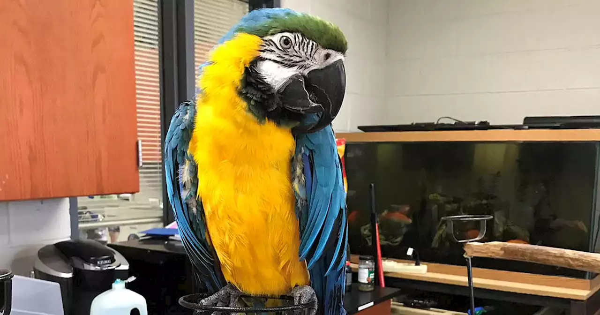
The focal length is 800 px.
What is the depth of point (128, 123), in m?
1.820
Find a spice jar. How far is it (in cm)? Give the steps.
Position in the image: (366, 273)
Opposite edges: (366, 255), (366, 290)
Size in the image = 290 - 255 = 35 px
True size ~ 11.2 cm
Depth = focal length * true size / size in the image = 800 * 11.2 / 35 = 256.0 cm
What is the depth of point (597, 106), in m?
3.084
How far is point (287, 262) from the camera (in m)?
1.344
